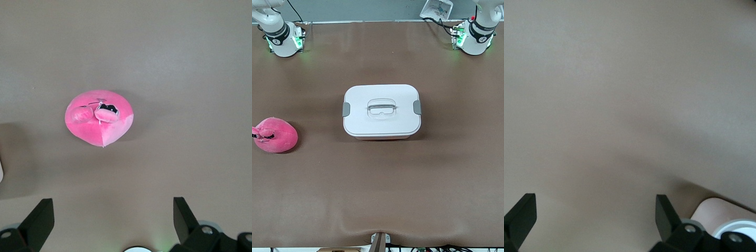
Aligning with the box at (732, 220). Lateral correction? Vertical correction?
1) right 0.268 meters, down 0.152 meters
2) left 0.268 meters, up 0.152 meters
3) left 0.268 meters, down 0.152 meters
4) right 0.268 meters, up 0.152 meters

1

tcp to the box at (732, 220) along the approach axis, how far
1) 0.243 meters
2) 0.420 meters
3) 0.082 meters
4) 0.141 meters

1

